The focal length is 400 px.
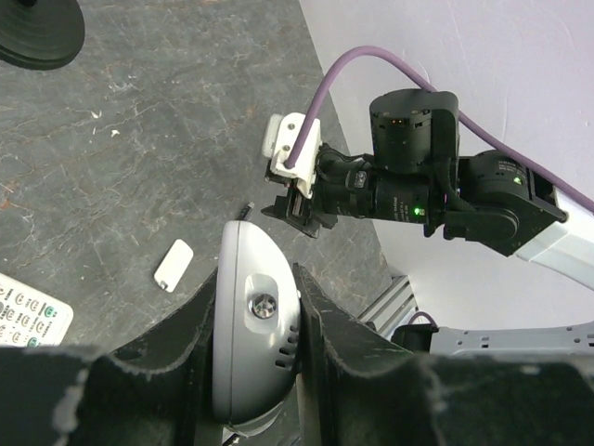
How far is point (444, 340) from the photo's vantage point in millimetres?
527

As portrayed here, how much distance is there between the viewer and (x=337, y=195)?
398mm

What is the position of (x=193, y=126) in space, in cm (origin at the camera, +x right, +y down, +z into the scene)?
(-13.1, -12.1, 49.4)

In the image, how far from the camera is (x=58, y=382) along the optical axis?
0.102 ft

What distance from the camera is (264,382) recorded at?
0.09 metres

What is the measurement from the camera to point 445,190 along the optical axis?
34.6 centimetres

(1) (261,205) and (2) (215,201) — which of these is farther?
(1) (261,205)

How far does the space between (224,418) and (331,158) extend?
1.138 feet

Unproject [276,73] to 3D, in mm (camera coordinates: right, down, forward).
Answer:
(-36, -250, 668)

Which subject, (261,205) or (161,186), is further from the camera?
(261,205)

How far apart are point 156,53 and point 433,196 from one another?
1.186 feet

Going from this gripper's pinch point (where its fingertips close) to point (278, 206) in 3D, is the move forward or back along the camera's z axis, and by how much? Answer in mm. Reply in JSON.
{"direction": "forward", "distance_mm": 241}

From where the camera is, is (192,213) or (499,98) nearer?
(192,213)

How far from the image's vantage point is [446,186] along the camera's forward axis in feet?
1.14

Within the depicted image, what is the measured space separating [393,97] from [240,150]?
26.5 cm

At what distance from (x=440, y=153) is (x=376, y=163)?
56 mm

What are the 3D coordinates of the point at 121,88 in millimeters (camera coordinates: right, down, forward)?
(-192, -147, 422)

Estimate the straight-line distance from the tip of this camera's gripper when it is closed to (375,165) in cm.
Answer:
26.7

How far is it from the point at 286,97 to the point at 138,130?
0.31m

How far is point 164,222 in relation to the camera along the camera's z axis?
16.88 inches

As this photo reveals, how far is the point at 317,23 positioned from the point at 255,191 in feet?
1.53

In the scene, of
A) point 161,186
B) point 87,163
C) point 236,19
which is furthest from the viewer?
point 236,19

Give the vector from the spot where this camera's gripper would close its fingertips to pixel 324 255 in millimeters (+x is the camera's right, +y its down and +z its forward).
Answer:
(57, 34, 511)

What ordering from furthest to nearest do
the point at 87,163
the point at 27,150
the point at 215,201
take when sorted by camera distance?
the point at 215,201
the point at 87,163
the point at 27,150

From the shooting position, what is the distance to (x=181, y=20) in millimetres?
519

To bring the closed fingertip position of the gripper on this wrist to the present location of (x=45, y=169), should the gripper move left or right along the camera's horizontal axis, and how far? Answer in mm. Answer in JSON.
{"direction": "left", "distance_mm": 212}

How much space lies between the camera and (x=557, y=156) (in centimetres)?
69.0
